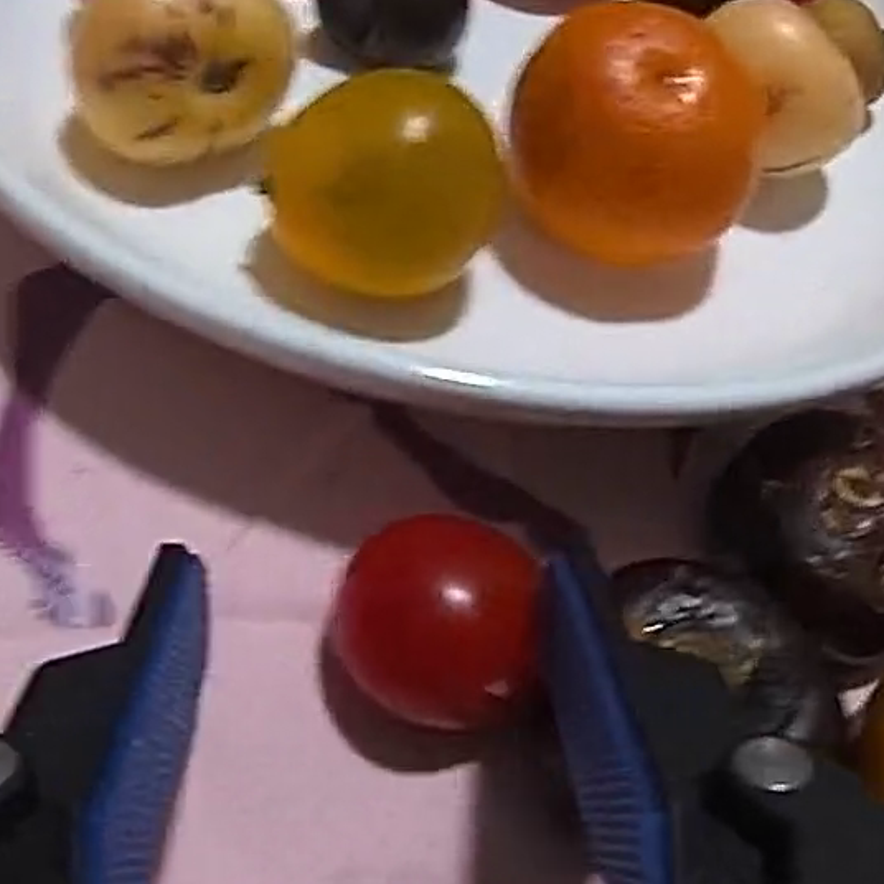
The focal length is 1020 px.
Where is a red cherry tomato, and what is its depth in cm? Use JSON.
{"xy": [436, 596], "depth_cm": 12.2}
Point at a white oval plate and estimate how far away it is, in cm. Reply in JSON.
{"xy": [840, 291], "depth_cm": 18.7}
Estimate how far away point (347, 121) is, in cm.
15.4
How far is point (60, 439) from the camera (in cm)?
16.0
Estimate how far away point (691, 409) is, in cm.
13.1
